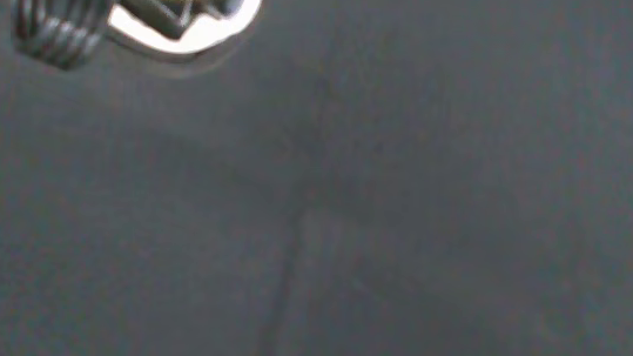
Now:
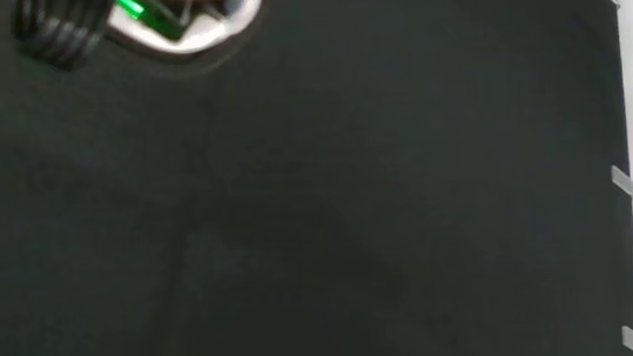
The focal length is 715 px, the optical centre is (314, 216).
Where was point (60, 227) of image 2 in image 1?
[185, 205]
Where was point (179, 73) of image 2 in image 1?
[292, 52]
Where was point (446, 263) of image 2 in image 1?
[562, 245]
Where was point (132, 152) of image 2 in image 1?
[249, 131]
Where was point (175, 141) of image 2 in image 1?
[290, 120]
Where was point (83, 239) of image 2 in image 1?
[207, 216]
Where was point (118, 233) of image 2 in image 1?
[238, 211]
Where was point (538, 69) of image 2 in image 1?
out of view
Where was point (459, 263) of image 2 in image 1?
[575, 245]
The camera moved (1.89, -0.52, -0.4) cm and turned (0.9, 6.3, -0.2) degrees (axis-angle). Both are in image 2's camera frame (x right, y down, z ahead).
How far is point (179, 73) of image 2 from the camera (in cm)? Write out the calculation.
Same point in image 1: (292, 52)
Lens distortion: small
Without the rotation = (292, 52) rotated by (-0.9, -6.3, 0.2) degrees = (213, 62)
Parallax in x = 213 - 179 = 34 px
Pixels from centre = 213 - 314 = -101 px
Depth = (focal length * move right - pixels from centre * move ahead) / parallax = (715 * 1.89 - (-101) * (-0.4)) / 34 = (1351.35 - 40.4) / 34 = 1310.95 / 34 = 38.6 cm
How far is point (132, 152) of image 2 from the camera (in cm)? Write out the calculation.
Same point in image 1: (249, 131)
Lens distortion: small
Without the rotation = (249, 131) rotated by (-0.9, -6.3, 0.2) degrees = (169, 141)
Parallax in x = 169 - 132 = 37 px
Pixels from centre = 169 - 314 = -145 px
Depth = (focal length * move right - pixels from centre * move ahead) / parallax = (715 * 1.89 - (-145) * (-0.4)) / 37 = (1351.35 - 58) / 37 = 1293.35 / 37 = 35.0 cm
